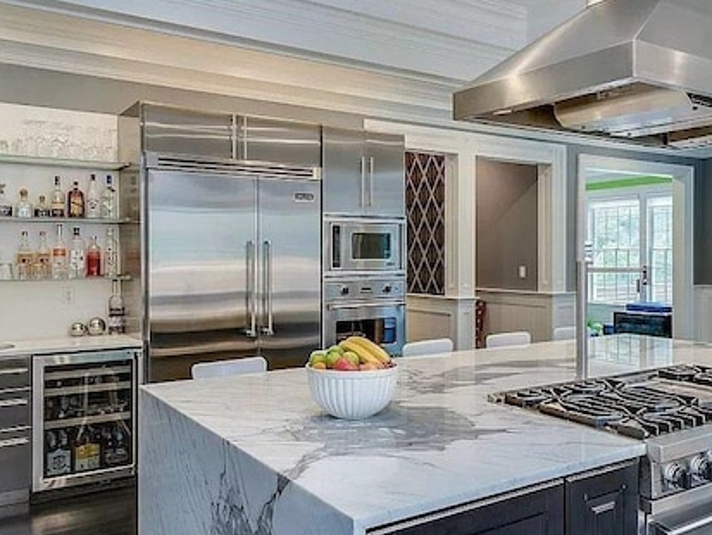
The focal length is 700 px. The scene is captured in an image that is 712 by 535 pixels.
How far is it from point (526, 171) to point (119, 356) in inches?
182

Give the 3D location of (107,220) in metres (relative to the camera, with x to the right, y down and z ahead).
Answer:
(-1.59, -0.31, 4.58)

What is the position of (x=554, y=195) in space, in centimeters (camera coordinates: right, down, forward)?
(196, -71, 688)

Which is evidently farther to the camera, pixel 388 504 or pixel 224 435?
pixel 224 435

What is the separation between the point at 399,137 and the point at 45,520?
342cm

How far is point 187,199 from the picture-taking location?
14.4 ft

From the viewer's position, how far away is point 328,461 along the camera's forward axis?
1.71 meters

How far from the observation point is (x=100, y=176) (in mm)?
4679

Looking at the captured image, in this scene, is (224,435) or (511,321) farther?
(511,321)

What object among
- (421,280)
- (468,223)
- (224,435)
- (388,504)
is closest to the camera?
(388,504)

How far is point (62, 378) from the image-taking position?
4137 millimetres

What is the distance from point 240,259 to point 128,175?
885mm

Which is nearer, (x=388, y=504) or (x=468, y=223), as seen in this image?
(x=388, y=504)

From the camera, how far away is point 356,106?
18.2ft

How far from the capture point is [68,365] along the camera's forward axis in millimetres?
4134

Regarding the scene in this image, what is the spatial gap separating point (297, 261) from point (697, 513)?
3247 millimetres

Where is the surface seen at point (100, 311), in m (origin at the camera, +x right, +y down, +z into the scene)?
(-1.68, 0.29, 4.73)

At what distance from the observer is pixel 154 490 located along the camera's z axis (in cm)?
249

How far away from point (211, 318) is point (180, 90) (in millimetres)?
1647

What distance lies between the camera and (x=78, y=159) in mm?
4468

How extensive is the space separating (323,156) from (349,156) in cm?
23

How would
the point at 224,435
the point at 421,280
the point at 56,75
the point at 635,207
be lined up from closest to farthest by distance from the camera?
1. the point at 224,435
2. the point at 56,75
3. the point at 421,280
4. the point at 635,207

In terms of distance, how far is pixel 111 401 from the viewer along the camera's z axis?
169 inches
